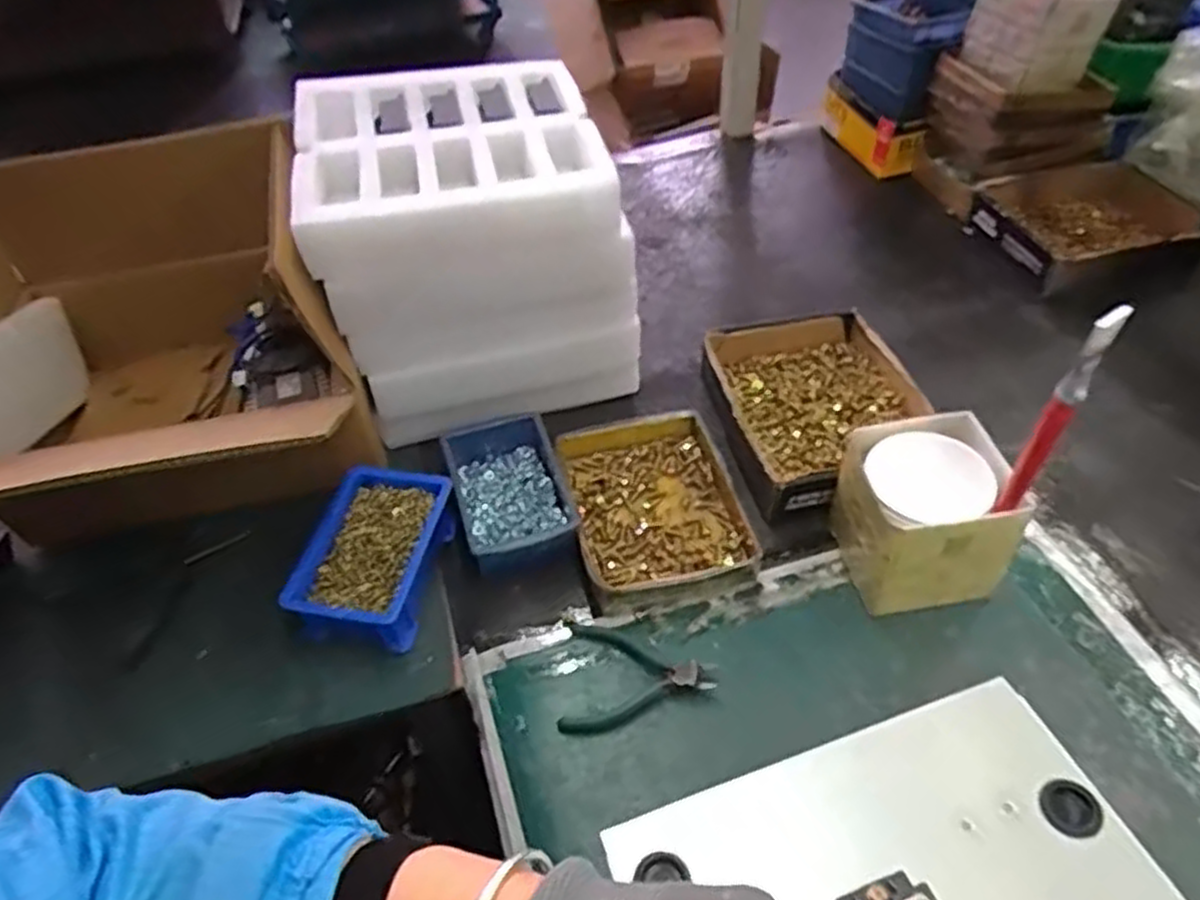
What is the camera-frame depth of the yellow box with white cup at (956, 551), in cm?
63.4
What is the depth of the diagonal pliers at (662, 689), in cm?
59.8
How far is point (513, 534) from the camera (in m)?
0.683
